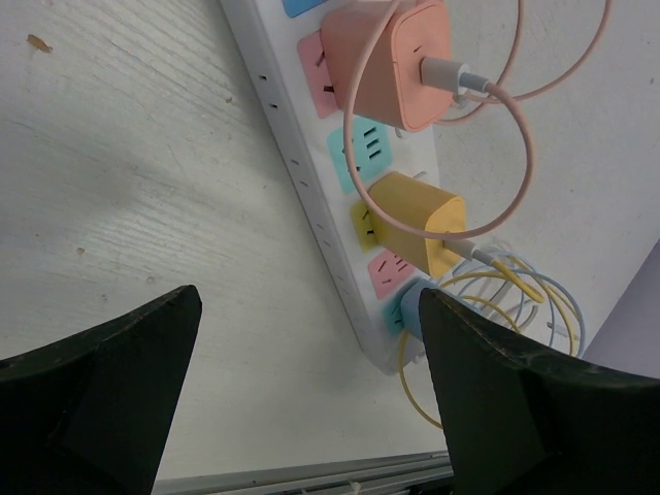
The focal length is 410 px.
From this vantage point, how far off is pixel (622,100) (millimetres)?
Depth: 397 millimeters.
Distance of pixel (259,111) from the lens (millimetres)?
Roughly 193 millimeters.
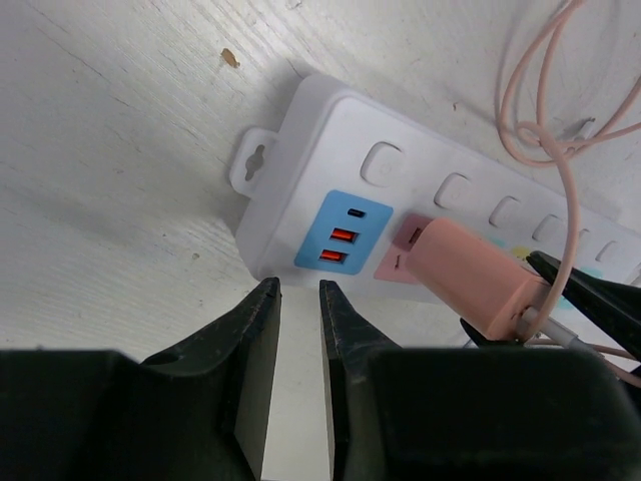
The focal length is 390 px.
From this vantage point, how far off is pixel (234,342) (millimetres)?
Depth: 86 millimeters.
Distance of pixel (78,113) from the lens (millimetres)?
Roughly 123 millimeters.
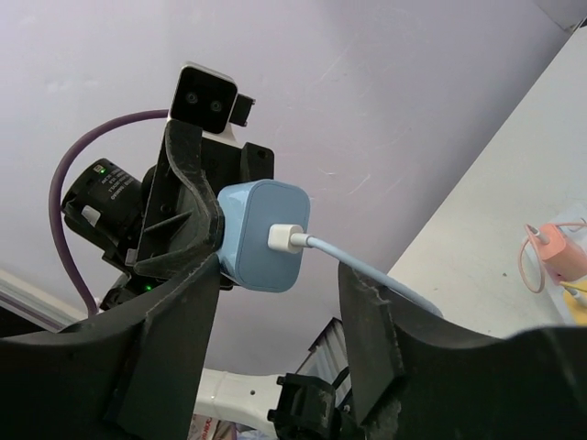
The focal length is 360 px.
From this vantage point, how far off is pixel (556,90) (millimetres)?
Depth: 594 millimeters.
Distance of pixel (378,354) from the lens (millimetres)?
Roughly 84 millimeters.
